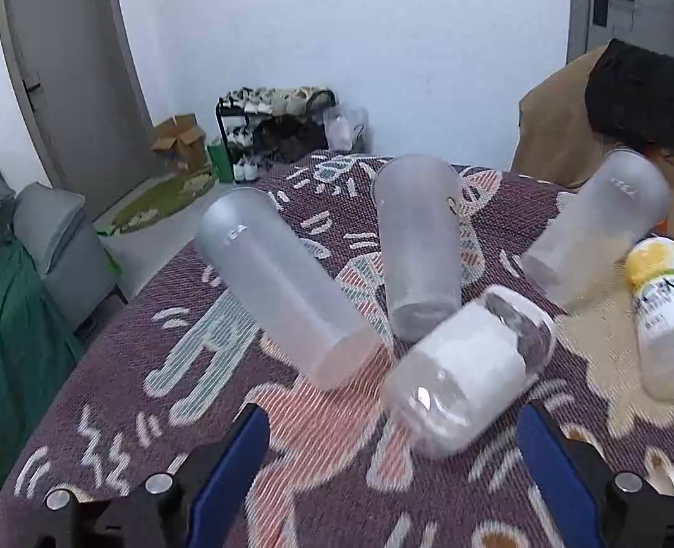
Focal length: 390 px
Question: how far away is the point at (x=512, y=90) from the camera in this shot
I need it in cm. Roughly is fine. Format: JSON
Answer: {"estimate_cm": 134}

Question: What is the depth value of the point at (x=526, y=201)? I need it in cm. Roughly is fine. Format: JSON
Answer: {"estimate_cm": 36}

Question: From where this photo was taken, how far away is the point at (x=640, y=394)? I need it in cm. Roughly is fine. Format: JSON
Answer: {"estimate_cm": 21}

